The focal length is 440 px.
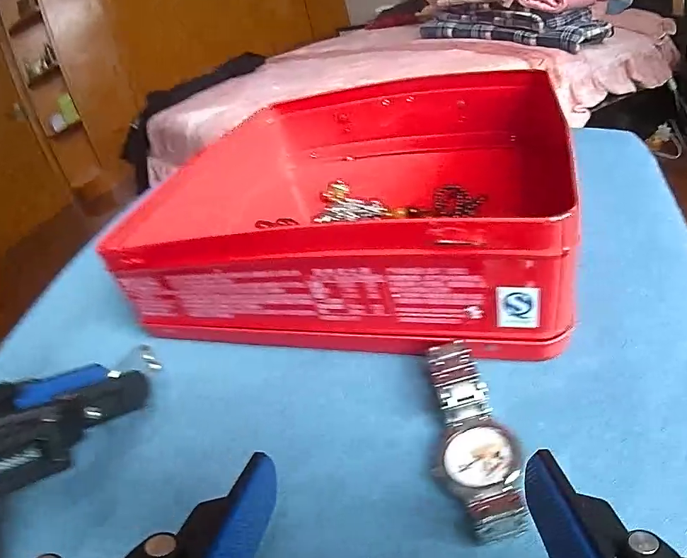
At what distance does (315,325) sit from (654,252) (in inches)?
7.35

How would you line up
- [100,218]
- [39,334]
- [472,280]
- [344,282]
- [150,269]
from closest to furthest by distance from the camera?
[472,280]
[344,282]
[150,269]
[39,334]
[100,218]

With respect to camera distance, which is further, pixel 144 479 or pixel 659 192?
pixel 659 192

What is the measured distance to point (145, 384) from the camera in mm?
191

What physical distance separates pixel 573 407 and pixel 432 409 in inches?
2.19

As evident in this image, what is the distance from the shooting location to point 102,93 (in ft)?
8.349

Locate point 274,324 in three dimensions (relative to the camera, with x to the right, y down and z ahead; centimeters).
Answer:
(-3.2, 2.1, 20.3)

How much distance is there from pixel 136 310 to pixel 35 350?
16.5 centimetres

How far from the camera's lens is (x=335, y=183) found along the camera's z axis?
331 mm

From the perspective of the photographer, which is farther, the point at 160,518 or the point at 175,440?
the point at 175,440

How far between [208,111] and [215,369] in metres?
1.112

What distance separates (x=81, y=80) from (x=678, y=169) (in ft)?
11.183

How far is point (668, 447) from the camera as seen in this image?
115 mm

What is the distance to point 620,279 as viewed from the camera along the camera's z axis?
18.8cm

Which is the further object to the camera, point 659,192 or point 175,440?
point 659,192

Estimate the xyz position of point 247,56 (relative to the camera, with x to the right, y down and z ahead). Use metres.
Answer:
(-0.476, -1.063, 1.851)

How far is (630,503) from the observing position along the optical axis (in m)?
0.106

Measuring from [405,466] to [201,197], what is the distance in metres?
0.240

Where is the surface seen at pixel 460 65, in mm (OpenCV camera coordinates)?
(256, -517, 922)

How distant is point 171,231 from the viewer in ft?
0.917

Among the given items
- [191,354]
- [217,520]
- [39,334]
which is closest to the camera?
[217,520]

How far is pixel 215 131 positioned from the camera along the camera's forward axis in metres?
0.945

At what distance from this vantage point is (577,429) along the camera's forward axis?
13.5 centimetres
